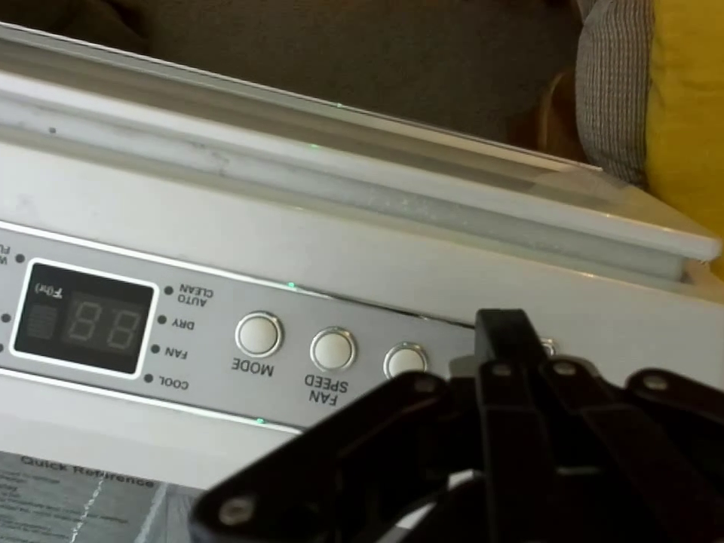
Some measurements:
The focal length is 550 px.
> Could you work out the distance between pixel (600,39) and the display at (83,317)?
51 centimetres
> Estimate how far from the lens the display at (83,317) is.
20 centimetres
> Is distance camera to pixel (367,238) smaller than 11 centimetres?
no
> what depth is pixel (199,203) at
19 centimetres
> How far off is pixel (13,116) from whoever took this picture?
21 centimetres
